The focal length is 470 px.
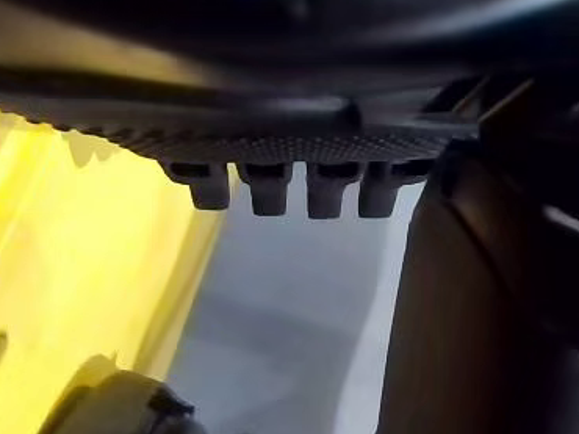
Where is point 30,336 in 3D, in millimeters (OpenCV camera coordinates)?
(-106, 49, 190)

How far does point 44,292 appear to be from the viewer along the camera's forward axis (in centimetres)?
19.3

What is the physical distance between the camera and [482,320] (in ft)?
0.167

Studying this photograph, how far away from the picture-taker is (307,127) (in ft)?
0.214

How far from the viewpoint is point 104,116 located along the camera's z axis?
0.064 m

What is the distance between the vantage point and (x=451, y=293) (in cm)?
5.7

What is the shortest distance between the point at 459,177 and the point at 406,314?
0.023 m

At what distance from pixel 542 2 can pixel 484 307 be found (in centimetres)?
3.1

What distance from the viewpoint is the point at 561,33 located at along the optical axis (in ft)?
0.156

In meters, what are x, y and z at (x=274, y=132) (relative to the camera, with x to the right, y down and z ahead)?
(-0.002, -0.012, 0.067)

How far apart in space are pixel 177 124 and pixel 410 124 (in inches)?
1.27

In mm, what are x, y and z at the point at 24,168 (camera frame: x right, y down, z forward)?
(-86, -15, 155)

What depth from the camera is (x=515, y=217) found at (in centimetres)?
4.7

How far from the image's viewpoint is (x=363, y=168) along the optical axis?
0.367 ft

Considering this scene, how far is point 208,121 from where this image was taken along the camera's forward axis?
0.064 meters

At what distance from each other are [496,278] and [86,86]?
5.1cm

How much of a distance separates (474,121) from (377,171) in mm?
49

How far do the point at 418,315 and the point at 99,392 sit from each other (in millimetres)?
254
